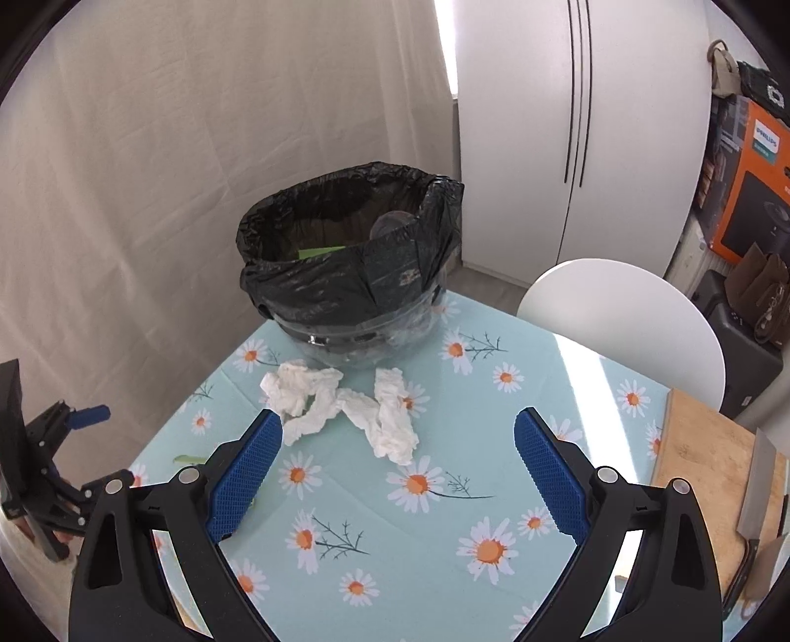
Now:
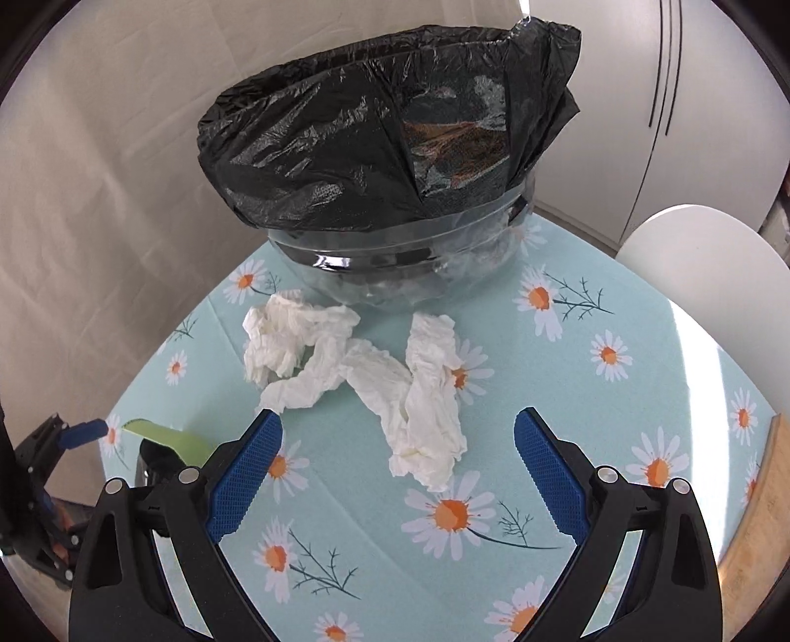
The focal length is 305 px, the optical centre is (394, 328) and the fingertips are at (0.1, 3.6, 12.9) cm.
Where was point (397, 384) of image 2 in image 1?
[371, 409]
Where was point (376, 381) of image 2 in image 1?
[359, 409]
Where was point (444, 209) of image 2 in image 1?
[389, 309]
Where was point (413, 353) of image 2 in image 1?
[379, 390]
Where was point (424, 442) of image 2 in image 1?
[392, 436]
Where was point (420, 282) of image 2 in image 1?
[378, 349]
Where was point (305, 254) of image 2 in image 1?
[306, 336]
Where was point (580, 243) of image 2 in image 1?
[484, 308]
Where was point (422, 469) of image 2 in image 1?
[394, 450]
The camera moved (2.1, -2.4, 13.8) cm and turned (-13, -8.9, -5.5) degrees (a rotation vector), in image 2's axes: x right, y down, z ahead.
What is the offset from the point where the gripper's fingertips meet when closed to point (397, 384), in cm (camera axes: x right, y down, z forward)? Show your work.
Same point in image 1: (371, 409)
Lens distortion: small
With the camera's turn undone = (371, 409) rotated by (13, 8.9, 5.5) degrees = (414, 338)
Shift in y = 338 - 384 = -46 px
Pixels from centre = 338 - 328 = 10 px
Depth = (focal length · move down - pixels from centre · move ahead) / shift = (305 · (-2.4) - 10 · 13.8) / (-46) = (-732 - 138) / (-46) = -870 / (-46) = 18.9 cm
Right of the camera = (x - centre x) · depth / focal length = (397 - 394) · 18.9 / 305 = 0.2 cm
Down from the camera = (y - centre y) · depth / focal length = (384 - 328) · 18.9 / 305 = 3.5 cm
From the fingertips = (right, down, depth) - fingertips = (0.2, 3.5, 18.9) - (0.1, 3.6, 12.9) = (0.1, -0.1, 6.0) cm
Between the fingers? no
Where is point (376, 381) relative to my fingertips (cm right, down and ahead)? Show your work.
Same point in image 1: (359, 409)
Lens distortion: too large to triangulate
Depth ≈ 19.6 cm
Right of the camera = (x - centre x) · depth / focal length = (376 - 394) · 19.6 / 305 = -1.2 cm
Down from the camera = (y - centre y) · depth / focal length = (381 - 328) · 19.6 / 305 = 3.4 cm
From the fingertips = (right, down, depth) - fingertips = (-1.2, 3.4, 19.6) - (0.1, 3.6, 12.9) = (-1.3, -0.2, 6.7) cm
Between the fingers? no
